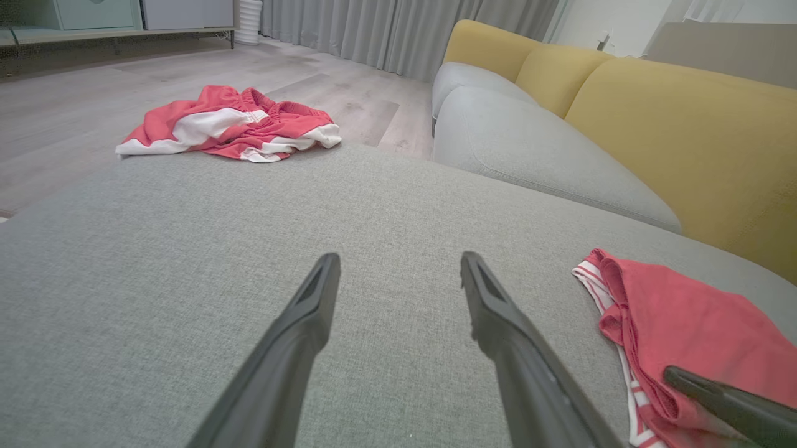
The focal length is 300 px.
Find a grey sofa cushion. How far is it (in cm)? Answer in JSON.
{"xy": [505, 140], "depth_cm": 75.9}
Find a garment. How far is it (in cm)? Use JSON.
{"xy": [233, 125], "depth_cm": 35.5}
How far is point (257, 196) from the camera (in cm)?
28.9
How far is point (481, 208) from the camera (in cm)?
36.7
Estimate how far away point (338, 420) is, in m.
0.166
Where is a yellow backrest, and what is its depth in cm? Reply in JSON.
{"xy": [695, 126], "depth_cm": 77.5}
